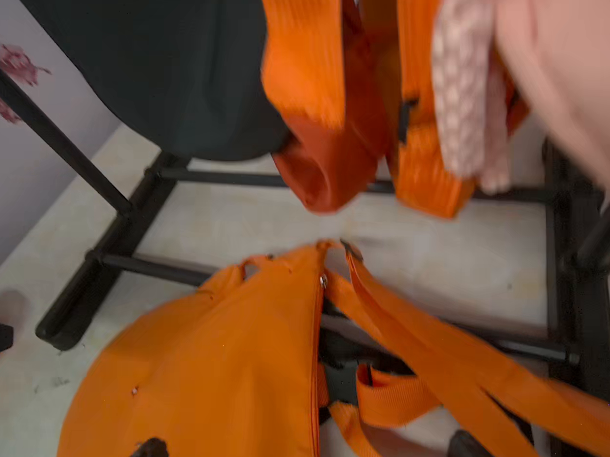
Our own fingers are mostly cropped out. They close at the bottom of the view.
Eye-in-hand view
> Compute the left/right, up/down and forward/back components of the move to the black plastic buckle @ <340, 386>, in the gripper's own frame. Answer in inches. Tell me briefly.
It's 1.1 in right, 5.1 in down and 6.0 in forward.
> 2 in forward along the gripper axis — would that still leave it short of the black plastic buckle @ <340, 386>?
yep
